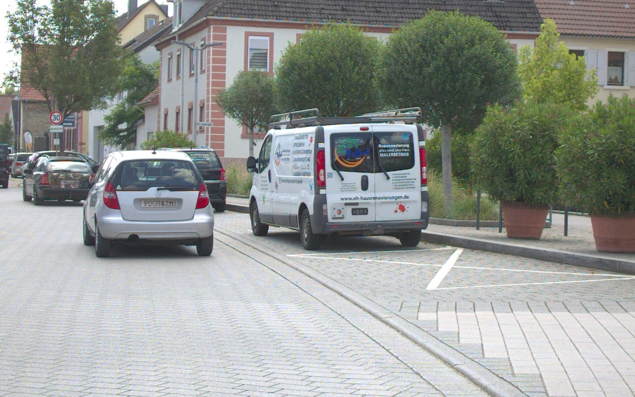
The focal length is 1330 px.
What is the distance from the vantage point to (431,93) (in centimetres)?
2685

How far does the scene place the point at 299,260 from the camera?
19.8 metres

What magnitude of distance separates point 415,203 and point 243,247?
3.69m

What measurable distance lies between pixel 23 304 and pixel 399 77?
14.7 m

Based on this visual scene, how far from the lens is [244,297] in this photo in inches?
593

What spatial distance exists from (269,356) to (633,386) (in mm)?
3074

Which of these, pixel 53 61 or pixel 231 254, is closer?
pixel 231 254

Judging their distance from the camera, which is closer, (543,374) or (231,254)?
(543,374)

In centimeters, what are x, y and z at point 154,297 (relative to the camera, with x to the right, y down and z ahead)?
(-184, 111, 1508)

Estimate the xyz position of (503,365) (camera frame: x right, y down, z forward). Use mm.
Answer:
(1391, 1241, 10029)

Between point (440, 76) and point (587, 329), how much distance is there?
49.2 ft

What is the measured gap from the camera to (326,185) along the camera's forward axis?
2017cm

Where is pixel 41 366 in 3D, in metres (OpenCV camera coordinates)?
(-2.11, 1.28, 10.20)

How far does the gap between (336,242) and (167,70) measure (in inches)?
2328

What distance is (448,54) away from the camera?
26.9 meters

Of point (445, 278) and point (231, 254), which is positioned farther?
point (231, 254)

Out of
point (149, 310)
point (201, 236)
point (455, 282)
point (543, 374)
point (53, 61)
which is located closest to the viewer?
point (543, 374)

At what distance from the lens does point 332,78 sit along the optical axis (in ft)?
109

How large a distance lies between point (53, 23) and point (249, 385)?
167 feet

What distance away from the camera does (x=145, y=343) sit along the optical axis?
37.6 ft

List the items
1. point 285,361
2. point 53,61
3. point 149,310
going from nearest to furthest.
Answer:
1. point 285,361
2. point 149,310
3. point 53,61

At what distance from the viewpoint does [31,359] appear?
34.6 ft

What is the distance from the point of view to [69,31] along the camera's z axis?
56.3 meters
